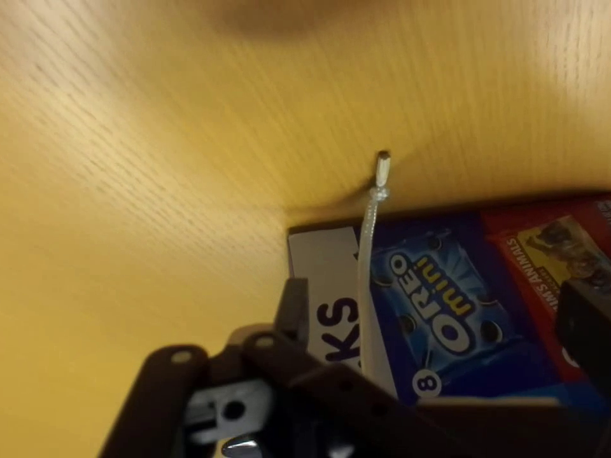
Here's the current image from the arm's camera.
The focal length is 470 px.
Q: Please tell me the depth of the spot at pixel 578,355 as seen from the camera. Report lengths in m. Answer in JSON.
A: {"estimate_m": 0.138}
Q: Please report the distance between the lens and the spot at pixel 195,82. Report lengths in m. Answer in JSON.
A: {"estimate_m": 0.199}
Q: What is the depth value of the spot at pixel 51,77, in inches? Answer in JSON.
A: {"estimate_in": 7.5}
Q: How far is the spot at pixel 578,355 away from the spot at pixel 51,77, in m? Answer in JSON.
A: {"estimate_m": 0.214}
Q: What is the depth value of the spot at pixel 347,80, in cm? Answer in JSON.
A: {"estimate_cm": 20.6}
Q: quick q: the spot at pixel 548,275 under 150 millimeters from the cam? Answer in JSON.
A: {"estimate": false}
